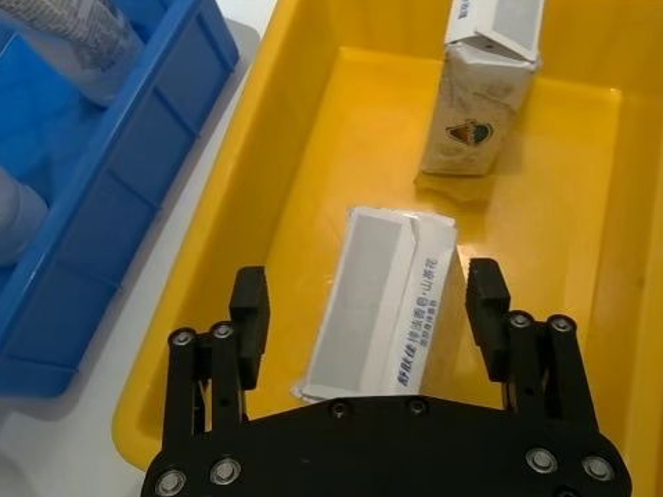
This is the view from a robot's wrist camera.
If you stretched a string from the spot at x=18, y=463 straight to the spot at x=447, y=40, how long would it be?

Straight line: 28.2 cm.

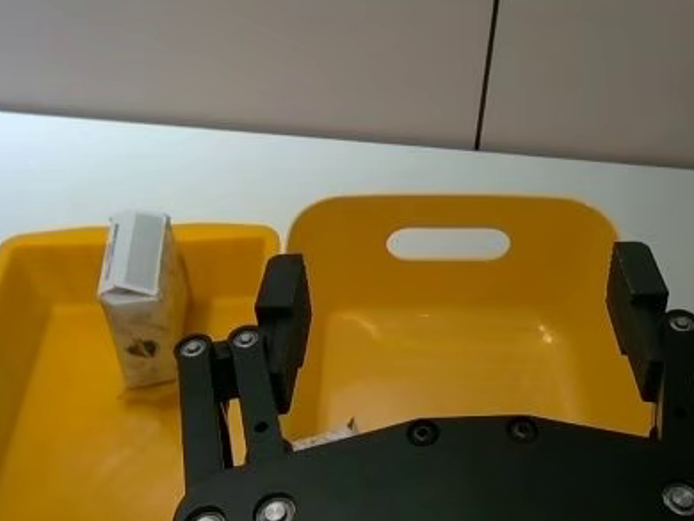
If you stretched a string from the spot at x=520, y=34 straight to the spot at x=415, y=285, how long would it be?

Straight line: 21.8 cm.

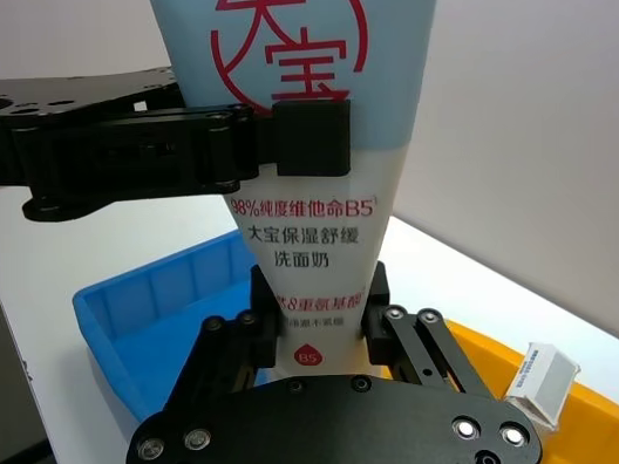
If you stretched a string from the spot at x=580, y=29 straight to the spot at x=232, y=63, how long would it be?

Straight line: 43.9 cm.

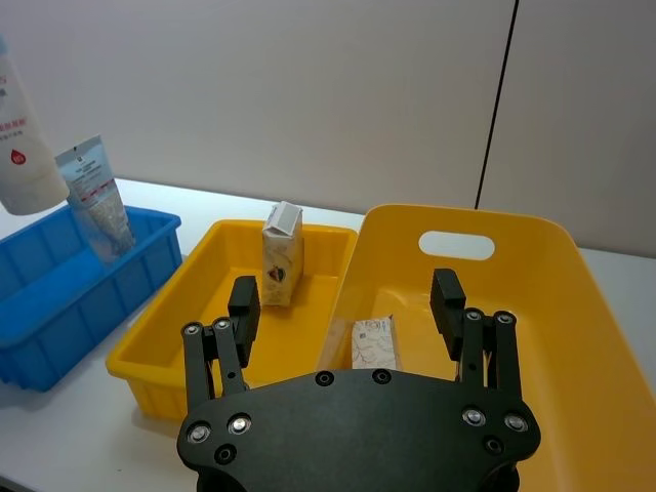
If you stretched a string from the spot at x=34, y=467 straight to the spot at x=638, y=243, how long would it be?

Straight line: 74.2 cm.

